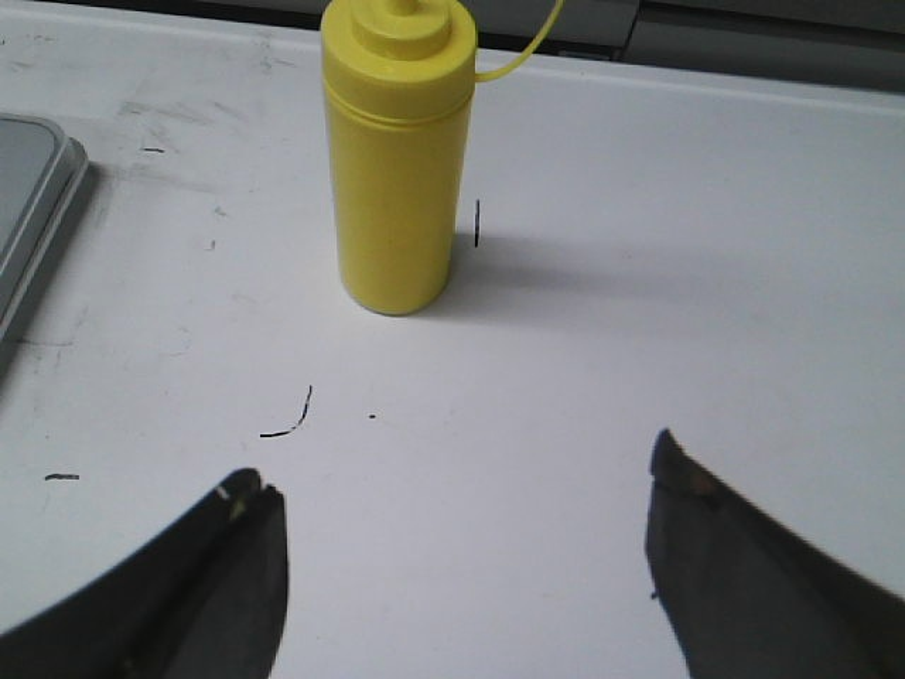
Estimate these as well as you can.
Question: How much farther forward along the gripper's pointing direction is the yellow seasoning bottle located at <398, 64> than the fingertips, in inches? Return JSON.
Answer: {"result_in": 6.9}

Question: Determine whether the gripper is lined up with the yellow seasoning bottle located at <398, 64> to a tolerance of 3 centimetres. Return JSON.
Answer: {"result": false}

